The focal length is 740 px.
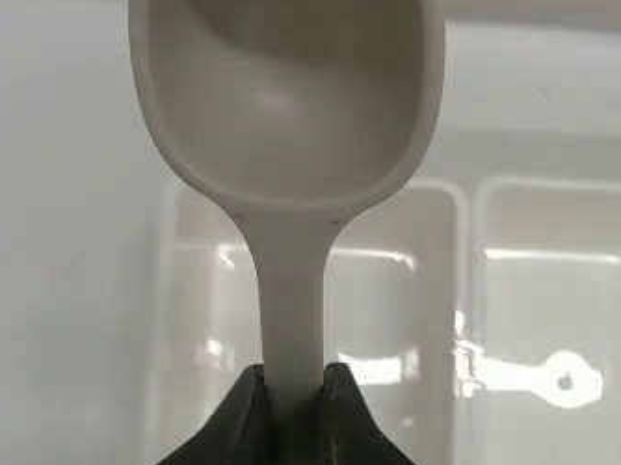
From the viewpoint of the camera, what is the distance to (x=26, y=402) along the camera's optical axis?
416 millimetres

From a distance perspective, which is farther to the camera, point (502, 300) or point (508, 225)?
point (502, 300)

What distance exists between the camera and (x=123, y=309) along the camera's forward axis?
428mm

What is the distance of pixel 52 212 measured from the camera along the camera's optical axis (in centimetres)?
44.4

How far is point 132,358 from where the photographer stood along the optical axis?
1.379 ft

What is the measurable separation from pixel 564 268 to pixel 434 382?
107 millimetres

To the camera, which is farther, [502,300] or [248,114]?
[502,300]

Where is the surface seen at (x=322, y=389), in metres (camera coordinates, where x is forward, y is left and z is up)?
(0.125, -0.002, -0.027)

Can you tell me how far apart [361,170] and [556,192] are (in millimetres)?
248

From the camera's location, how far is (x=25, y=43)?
1.549 ft

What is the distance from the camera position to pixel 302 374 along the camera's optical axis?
0.122 meters

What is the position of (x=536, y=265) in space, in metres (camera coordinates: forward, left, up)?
(0.424, -0.131, -0.019)

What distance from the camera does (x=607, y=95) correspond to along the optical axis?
453mm

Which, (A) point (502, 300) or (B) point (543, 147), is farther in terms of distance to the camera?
(B) point (543, 147)

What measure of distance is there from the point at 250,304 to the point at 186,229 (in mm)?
77

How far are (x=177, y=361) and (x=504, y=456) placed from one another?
0.188 m

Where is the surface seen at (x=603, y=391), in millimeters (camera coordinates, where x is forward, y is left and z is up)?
(405, -165, -90)

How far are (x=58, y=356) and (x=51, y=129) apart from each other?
0.457 feet

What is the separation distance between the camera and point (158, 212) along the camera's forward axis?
442 millimetres

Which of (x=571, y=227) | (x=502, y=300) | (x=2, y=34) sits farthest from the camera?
(x=2, y=34)

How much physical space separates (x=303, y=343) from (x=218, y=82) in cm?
4.6

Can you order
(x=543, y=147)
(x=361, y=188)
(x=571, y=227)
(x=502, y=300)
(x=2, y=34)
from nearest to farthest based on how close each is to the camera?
1. (x=361, y=188)
2. (x=571, y=227)
3. (x=502, y=300)
4. (x=543, y=147)
5. (x=2, y=34)

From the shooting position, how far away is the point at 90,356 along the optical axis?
421 mm
